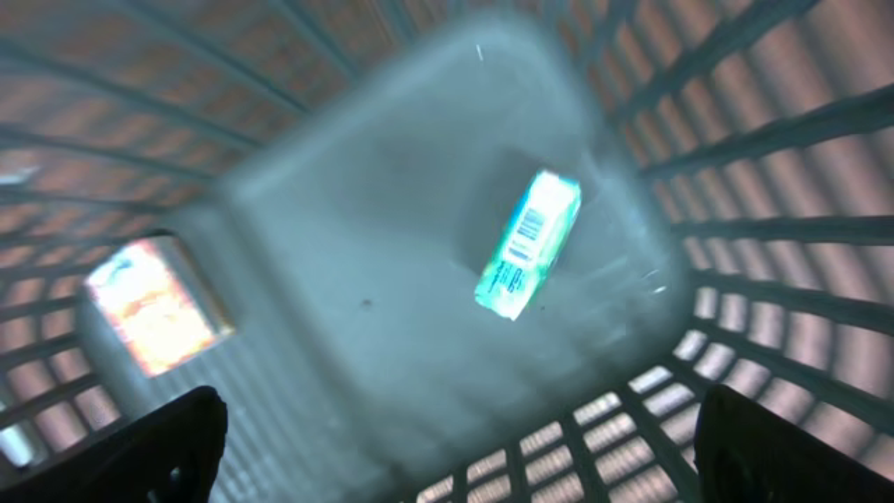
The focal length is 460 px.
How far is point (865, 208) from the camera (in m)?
0.123
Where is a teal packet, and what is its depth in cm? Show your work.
Pixel: (517, 270)
Edges: (496, 311), (564, 178)
Span in pixels = √((564 − 496)² + (311 − 178)²) = 149 px
Real span ≈ 7.5 cm
Distance from the camera = focal length × real span ÷ span in pixels = 460 × 7.5 ÷ 149 = 23.2 cm
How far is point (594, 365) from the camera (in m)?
0.275
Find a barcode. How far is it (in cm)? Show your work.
Pixel: (528, 229)
Edges: (518, 257), (540, 213)
Span in pixels = √((540 − 518)² + (257 − 213)²) = 49 px
Real span ≈ 2.4 cm
Distance from the camera = focal length × real span ÷ span in pixels = 460 × 2.4 ÷ 49 = 22.5 cm
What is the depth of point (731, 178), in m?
0.175
